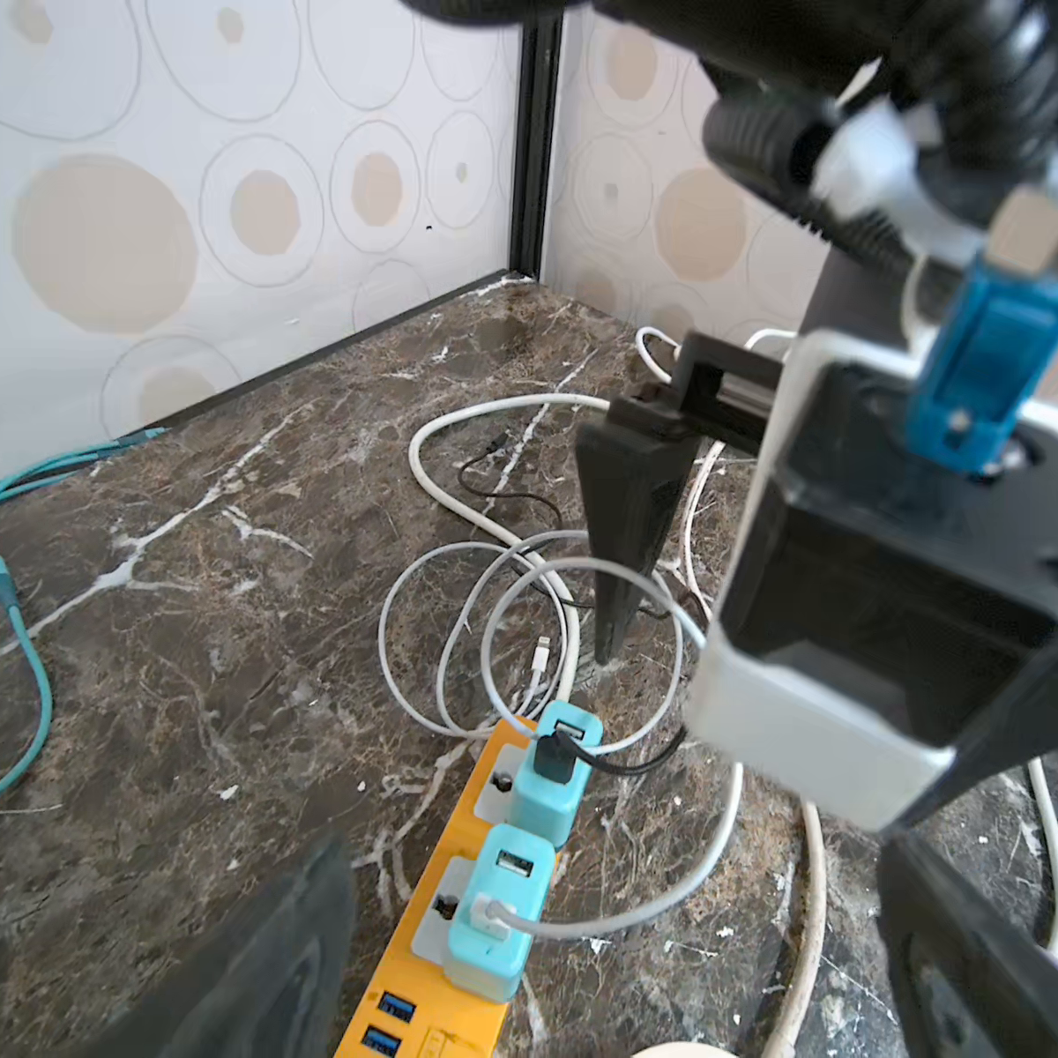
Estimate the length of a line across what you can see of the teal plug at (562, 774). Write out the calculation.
Physical size ≈ 2.5 cm
Edges: (523, 761), (587, 783)
Apparent size = √((587 - 523)² + (783 - 761)²) = 68 px
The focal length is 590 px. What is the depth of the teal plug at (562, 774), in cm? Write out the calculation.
Distance = focal length × physical size / apparent size = 590 × 2.5 / 68 = 21.7 cm
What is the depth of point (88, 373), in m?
0.406
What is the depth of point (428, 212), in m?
0.602
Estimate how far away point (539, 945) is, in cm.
25.2
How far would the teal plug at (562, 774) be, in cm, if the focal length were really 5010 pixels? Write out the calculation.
Distance = focal length × physical size / apparent size = 5010 × 2.5 / 68 = 184.2 cm
